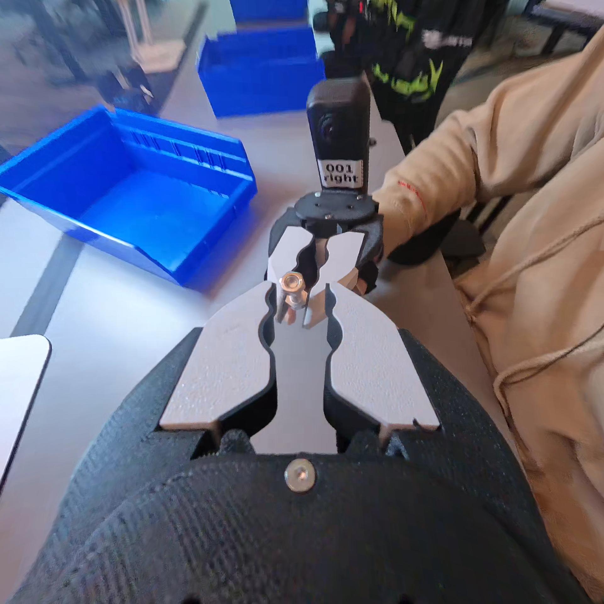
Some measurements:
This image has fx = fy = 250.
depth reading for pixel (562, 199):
0.233 meters.
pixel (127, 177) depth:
0.492 meters.
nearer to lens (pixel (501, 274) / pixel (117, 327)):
Pixel (501, 274).
